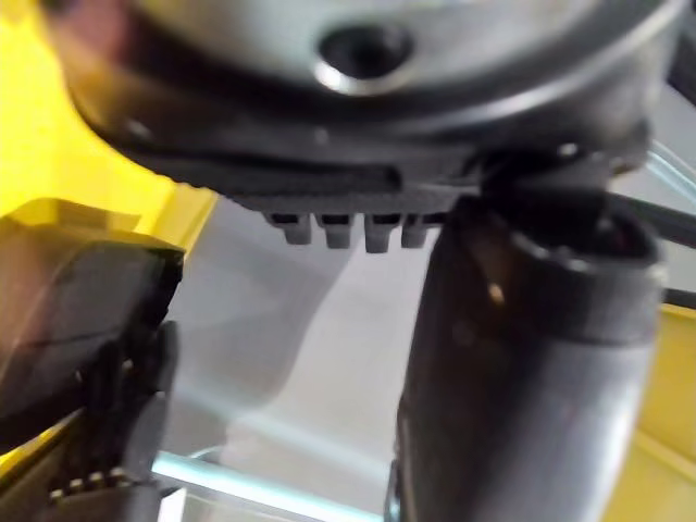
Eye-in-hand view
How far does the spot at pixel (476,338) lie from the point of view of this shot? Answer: 2.1 in
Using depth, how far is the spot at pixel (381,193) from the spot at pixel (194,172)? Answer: 1.4 in
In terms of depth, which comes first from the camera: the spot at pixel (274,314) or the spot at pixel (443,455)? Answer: the spot at pixel (443,455)
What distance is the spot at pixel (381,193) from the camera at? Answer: 2.5 in
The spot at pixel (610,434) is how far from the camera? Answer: 1.9 in
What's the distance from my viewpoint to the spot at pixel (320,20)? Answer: 1.6 in
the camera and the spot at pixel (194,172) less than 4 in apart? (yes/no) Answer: yes
